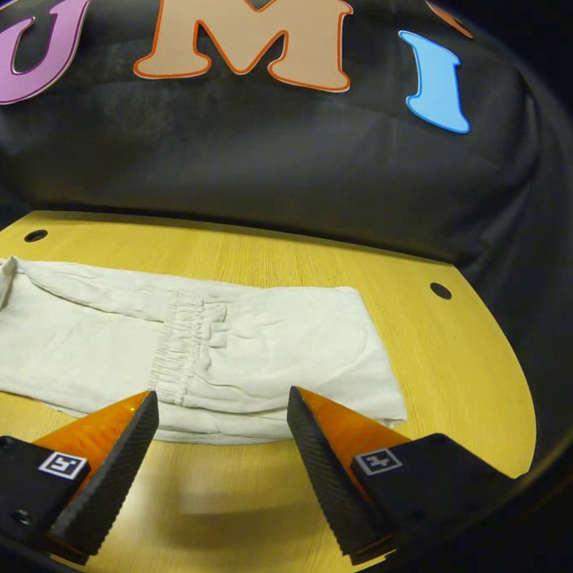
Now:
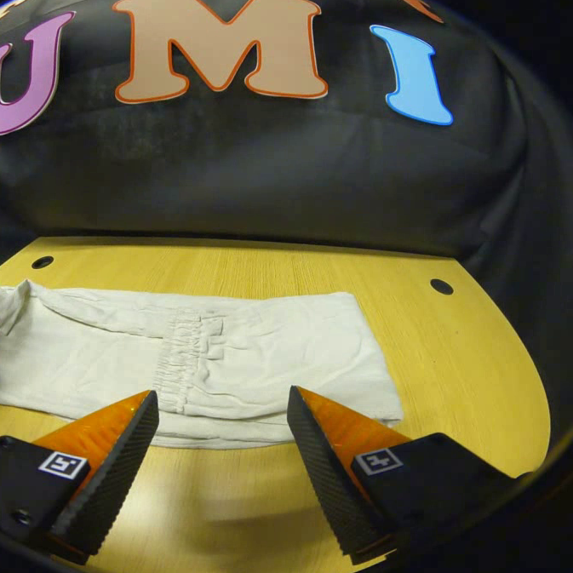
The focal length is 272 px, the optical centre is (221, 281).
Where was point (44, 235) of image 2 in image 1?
[40, 208]
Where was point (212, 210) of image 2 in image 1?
[218, 194]
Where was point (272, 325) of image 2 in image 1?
[276, 315]
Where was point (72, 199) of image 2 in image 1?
[73, 173]
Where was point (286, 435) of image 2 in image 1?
[286, 433]
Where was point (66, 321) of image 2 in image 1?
[57, 299]
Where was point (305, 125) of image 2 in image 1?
[322, 117]
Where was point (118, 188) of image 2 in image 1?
[123, 164]
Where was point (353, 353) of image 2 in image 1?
[358, 350]
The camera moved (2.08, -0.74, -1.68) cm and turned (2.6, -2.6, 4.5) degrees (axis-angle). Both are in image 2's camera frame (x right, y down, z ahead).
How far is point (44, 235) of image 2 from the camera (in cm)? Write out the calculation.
Same point in image 1: (40, 208)
Lens distortion: too large to triangulate
Depth by eye ≈ 65.4 cm
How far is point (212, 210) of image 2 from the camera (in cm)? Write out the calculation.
Same point in image 1: (218, 194)
Lens distortion: too large to triangulate
Depth by eye ≈ 51.4 cm
